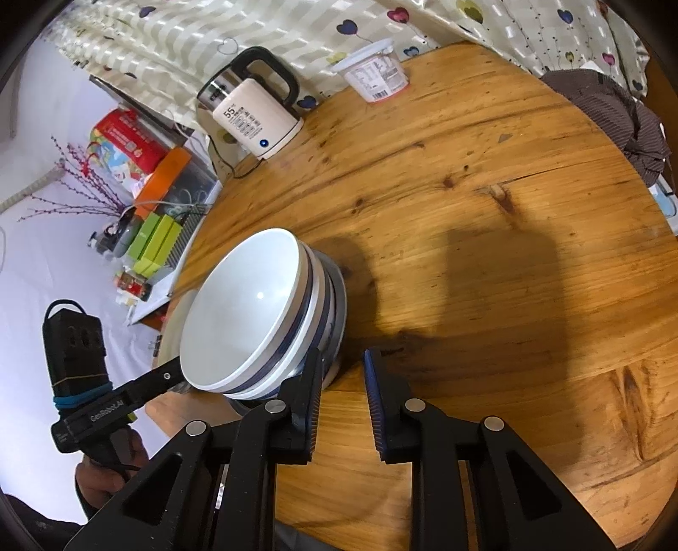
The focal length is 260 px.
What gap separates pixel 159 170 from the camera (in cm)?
61.2

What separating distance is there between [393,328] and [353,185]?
173mm

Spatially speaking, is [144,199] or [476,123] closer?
[476,123]

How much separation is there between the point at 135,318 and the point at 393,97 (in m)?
1.182

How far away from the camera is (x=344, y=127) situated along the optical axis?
371 millimetres

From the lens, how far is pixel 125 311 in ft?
3.184

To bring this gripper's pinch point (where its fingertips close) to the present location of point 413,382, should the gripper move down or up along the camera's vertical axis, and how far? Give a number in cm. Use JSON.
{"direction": "down", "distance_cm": 1.9}

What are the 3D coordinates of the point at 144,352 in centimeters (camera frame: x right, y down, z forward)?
(-98.0, 32.4, 102.2)

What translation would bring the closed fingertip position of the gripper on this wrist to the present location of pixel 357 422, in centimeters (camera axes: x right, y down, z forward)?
(1.1, 4.8, 1.9)

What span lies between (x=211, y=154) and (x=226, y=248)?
0.417m

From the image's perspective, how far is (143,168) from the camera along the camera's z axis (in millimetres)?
609

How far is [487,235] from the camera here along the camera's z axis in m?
0.151

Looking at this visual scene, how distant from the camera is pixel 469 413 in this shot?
0.371 feet

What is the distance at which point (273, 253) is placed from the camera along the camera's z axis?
178 millimetres

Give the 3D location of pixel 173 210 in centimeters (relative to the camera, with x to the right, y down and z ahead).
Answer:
(-53.5, -24.9, 69.4)

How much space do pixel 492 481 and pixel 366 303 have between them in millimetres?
150

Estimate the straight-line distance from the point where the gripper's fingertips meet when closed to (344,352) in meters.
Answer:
0.052

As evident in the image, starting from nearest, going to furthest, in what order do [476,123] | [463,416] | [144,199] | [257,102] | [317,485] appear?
[463,416] < [317,485] < [476,123] < [257,102] < [144,199]

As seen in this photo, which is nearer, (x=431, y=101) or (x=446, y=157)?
(x=446, y=157)

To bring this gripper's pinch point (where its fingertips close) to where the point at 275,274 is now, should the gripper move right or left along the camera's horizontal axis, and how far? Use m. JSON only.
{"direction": "left", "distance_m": 0.047}

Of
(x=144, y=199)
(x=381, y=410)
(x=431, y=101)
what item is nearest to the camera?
(x=381, y=410)

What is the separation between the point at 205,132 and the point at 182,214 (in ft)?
0.880

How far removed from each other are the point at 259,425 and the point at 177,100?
831mm

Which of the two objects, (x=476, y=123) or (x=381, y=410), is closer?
(x=381, y=410)

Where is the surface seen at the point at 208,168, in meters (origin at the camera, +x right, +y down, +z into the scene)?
(-0.477, -0.436, 0.800)

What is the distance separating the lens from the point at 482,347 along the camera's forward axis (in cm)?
12.5

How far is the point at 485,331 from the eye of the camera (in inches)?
5.04
